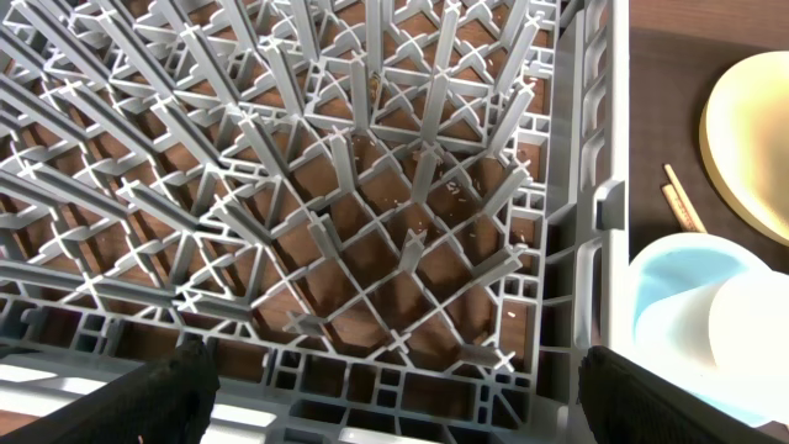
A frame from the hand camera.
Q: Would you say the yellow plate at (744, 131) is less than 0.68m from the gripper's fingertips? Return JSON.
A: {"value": true}
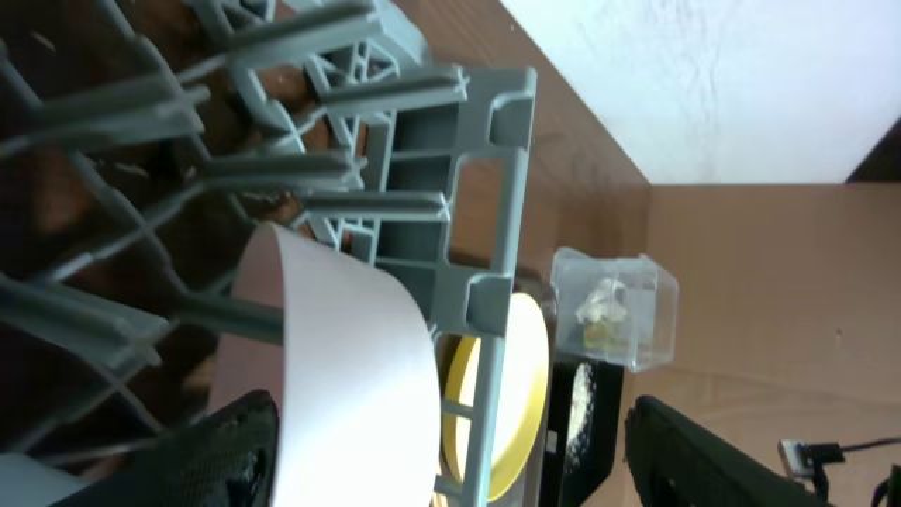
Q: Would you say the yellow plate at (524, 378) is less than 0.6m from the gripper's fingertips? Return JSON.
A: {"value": true}
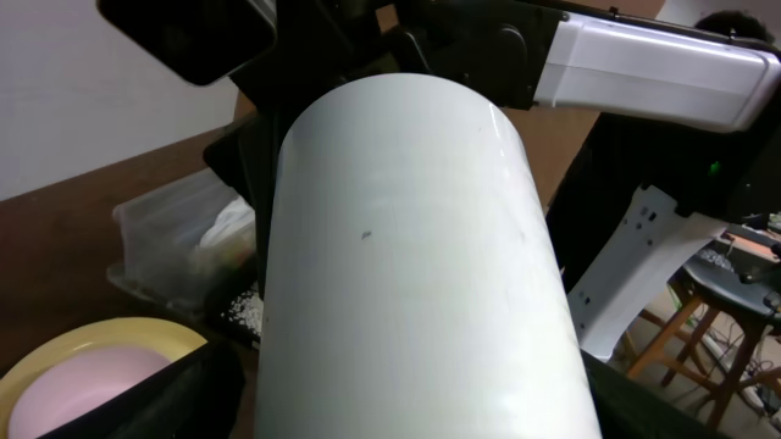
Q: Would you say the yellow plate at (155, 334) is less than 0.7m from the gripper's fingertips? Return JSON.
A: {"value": true}
